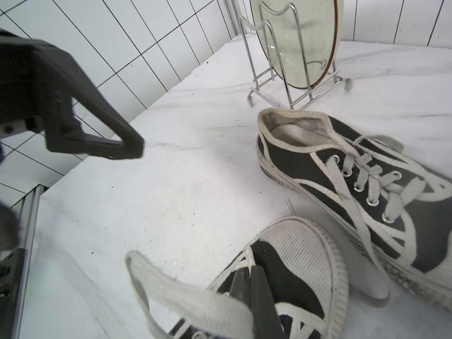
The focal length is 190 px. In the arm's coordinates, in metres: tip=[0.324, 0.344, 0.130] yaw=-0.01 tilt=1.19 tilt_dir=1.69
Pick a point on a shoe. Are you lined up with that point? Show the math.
Shoe: pixel (435, 236)
Going straight down, the gripper lands at: (288, 308)
Gap right in the picture ≈ 0.118 m
Gap up in the picture ≈ 0.032 m
Picture right, in the arm's axes = (cos(yaw), sin(yaw)) = (cos(-0.01), sin(-0.01)) = (1.000, -0.010)
Picture up, in the arm's axes = (-sin(yaw), cos(yaw)) = (0.010, 1.000)
Move = gap right × picture right + gap up × picture up = 0.118 × (1.000, -0.010) + 0.032 × (0.010, 1.000) = (0.118, 0.031) m
Target = tip + move = (0.324, 0.344) + (0.118, 0.031) = (0.442, 0.375) m
Distance to move = √(0.118² + 0.031²) = 0.122 m
Lined up (within 0.02 m)? 0.122 ≥ 0.02, so no
